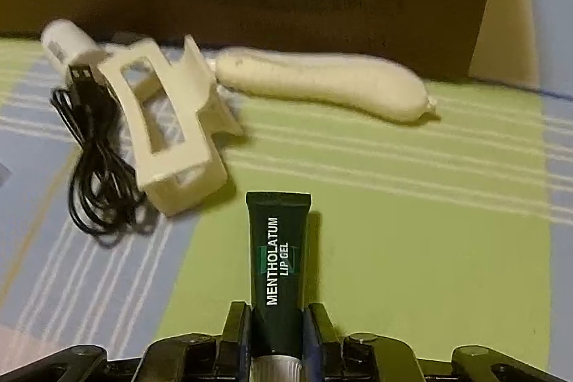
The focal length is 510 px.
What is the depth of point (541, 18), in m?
0.255
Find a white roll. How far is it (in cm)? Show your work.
Location: (325, 81)
Endpoints: (318, 103), (327, 54)
Apparent size = √((327 - 318)² + (103 - 54)²) = 50 px
Real size ≈ 2.4 cm
Distance = focal length · real size / apparent size = 510 · 2.4 / 50 = 24.5 cm
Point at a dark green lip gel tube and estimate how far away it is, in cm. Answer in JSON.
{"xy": [279, 262], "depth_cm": 13.5}
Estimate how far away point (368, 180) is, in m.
0.210
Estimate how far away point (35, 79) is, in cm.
26.7
